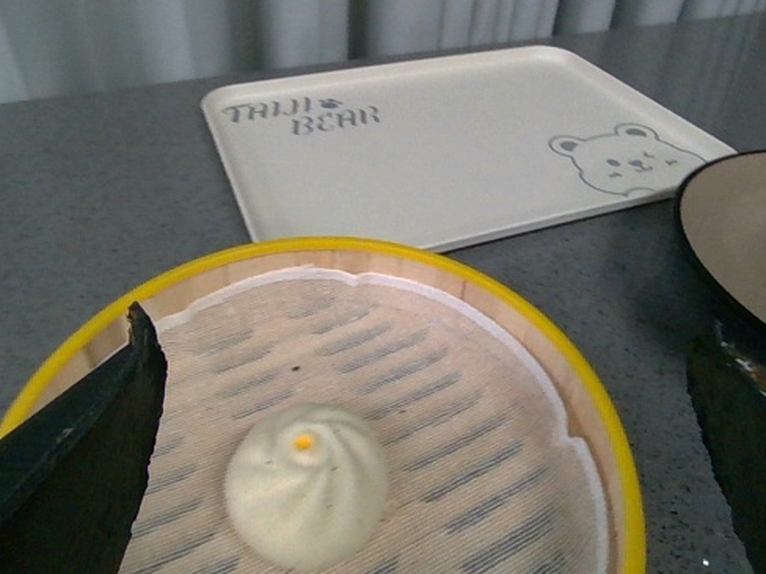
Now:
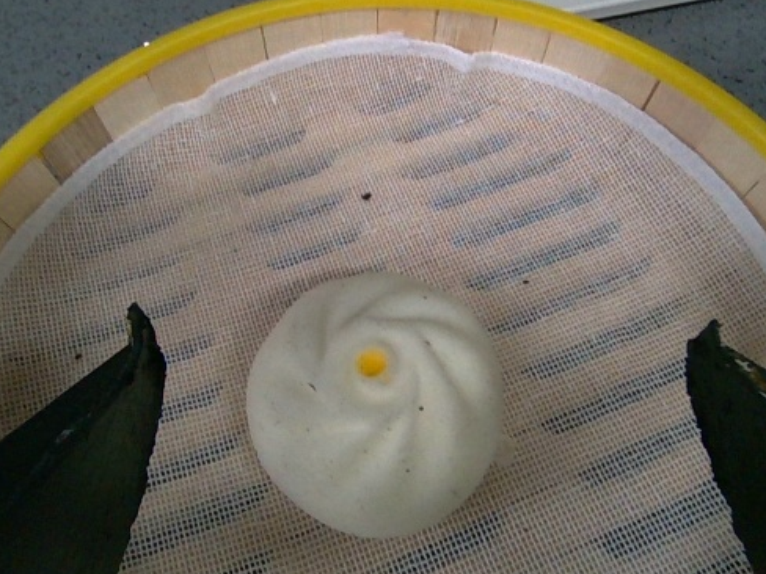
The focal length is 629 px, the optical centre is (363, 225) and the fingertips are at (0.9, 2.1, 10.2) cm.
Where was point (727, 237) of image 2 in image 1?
[521, 370]
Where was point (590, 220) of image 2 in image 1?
[441, 370]
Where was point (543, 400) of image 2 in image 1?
[418, 482]
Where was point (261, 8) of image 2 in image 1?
[224, 256]
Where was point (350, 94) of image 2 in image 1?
[282, 306]
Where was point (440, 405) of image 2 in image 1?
[346, 466]
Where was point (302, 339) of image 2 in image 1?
[260, 438]
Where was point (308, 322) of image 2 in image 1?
[263, 429]
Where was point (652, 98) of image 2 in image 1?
[464, 292]
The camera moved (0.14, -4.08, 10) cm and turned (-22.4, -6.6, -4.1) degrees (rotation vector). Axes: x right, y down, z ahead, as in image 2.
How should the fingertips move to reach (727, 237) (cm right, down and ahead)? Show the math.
Match in image 1: (521, 370)
Lens distortion: small
Without the rotation = (521, 370) rotated by (22.4, 6.6, 4.1) degrees = (596, 135)
Disparity in x = 596 - 727 = -131 px
Pixels from centre = 596 - 363 = 233 px
Depth = (focal length × move right - pixels from centre × move ahead) / disparity = (629 × 0.14 - 233 × 10) / (-131) = (88.06 - 2330) / (-131) = -2241.94 / (-131) = 17.1 cm
Right of the camera = (x - centre x) × depth / focal length = (727 - 363) × 17.1 / 629 = 9.9 cm
Down from the camera = (y - centre y) × depth / focal length = (237 - 225) × 17.1 / 629 = 0.3 cm
From the fingertips = (right, down, depth) - fingertips = (9.9, 0.3, 17.1) - (0.9, 2.1, 10.2) = (9.0, -1.8, 6.9) cm
Between the fingers? no
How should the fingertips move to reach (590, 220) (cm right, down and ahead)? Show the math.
Match in image 1: (441, 370)
Lens distortion: small
Without the rotation = (441, 370) rotated by (22.4, 6.6, 4.1) degrees = (513, 129)
Disparity in y = 129 - 220 = -91 px
Pixels from centre = 129 - 225 = -96 px
Depth = (focal length × move down - pixels from centre × move ahead) / disparity = (629 × (-4.08) - (-96) × 10) / (-91) = (-2566.32 - (-960)) / (-91) = -1606.32 / (-91) = 17.7 cm
Right of the camera = (x - centre x) × depth / focal length = (590 - 363) × 17.7 / 629 = 6.4 cm
Down from the camera = (y - centre y) × depth / focal length = (220 - 225) × 17.7 / 629 = -0.1 cm
From the fingertips = (right, down, depth) - fingertips = (6.4, -0.1, 17.7) - (0.9, 2.1, 10.2) = (5.5, -2.2, 7.5) cm
Between the fingers? no
